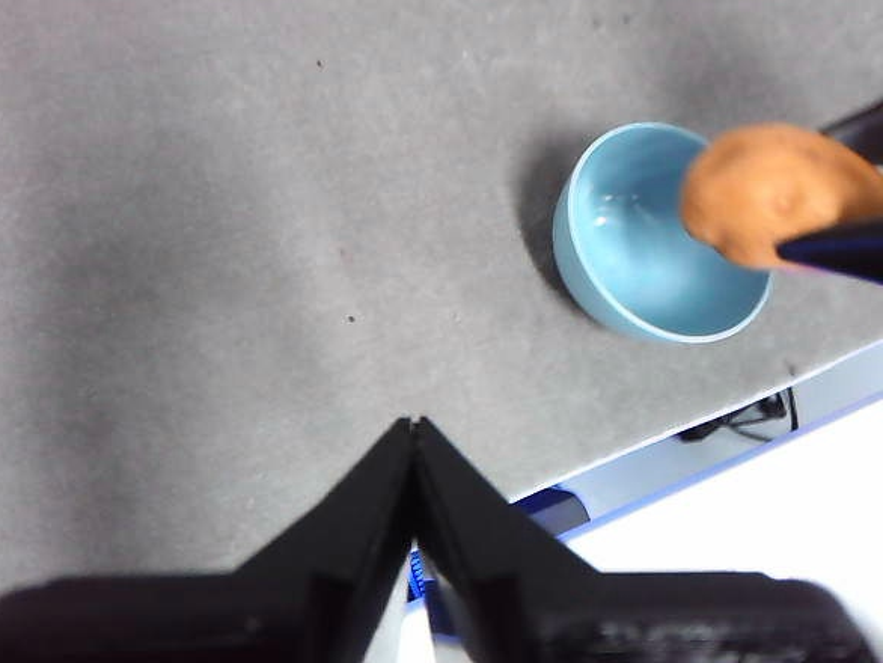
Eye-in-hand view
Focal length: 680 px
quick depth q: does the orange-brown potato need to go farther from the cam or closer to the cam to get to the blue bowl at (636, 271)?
farther
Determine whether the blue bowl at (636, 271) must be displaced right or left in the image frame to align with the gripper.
left
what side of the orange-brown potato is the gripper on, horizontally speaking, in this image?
left
